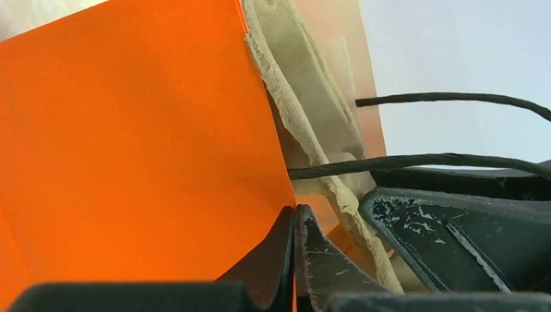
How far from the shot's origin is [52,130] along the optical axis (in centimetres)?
19.2

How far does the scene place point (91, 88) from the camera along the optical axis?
173mm

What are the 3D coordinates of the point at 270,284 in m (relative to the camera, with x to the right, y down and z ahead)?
(-0.001, 0.025, 0.077)

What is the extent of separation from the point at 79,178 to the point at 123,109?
0.170ft

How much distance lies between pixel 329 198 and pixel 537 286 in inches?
3.62

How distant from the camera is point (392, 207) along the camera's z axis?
16.6cm

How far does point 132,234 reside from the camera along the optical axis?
198mm

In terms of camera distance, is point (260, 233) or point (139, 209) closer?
point (260, 233)

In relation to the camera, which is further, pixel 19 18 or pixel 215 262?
pixel 19 18

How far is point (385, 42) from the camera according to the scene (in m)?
0.59

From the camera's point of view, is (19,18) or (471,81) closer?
(19,18)

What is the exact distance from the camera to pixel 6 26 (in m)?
0.32

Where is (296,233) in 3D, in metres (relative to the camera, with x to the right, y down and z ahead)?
(0.006, 0.022, 0.114)

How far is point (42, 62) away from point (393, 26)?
1.669ft

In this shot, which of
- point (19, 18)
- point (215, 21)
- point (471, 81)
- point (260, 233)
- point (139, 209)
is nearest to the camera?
point (215, 21)

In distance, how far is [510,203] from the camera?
0.15 m

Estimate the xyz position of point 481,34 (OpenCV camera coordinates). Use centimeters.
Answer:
(28.2, -16.6, 53.2)

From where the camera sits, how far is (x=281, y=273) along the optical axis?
0.08 metres

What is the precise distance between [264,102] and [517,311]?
0.12 meters

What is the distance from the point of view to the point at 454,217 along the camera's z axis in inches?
6.32

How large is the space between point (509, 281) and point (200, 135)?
140 millimetres

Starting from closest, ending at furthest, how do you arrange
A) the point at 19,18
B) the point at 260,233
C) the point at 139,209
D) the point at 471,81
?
the point at 260,233 < the point at 139,209 < the point at 19,18 < the point at 471,81
